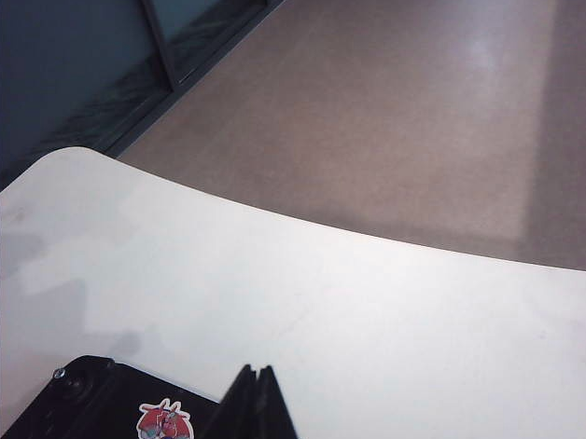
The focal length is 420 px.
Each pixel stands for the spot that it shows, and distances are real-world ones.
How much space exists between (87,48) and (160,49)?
0.345 meters

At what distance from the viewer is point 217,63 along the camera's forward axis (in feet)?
7.200

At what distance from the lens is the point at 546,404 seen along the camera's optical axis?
0.327 m

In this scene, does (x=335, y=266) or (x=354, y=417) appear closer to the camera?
(x=354, y=417)

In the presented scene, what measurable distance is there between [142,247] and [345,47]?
6.612 ft

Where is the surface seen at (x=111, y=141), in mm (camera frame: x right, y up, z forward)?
(-732, 316, 1732)

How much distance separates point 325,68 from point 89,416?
1.998m

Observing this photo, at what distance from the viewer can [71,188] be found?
0.539 meters

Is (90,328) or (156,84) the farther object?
(156,84)

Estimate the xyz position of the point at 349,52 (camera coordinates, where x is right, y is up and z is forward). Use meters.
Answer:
(0.288, 0.851, 2.165)

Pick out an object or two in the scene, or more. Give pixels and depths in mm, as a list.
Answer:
- red sticker (165, 422): 319 mm
- remote control (98, 406): 326 mm

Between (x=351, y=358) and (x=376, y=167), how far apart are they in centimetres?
130.2

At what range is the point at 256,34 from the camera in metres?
2.373

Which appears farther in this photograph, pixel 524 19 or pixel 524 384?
pixel 524 19

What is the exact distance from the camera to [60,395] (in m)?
0.326

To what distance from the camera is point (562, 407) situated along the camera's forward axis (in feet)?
1.064

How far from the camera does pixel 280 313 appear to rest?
1.313ft

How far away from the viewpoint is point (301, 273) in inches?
16.83
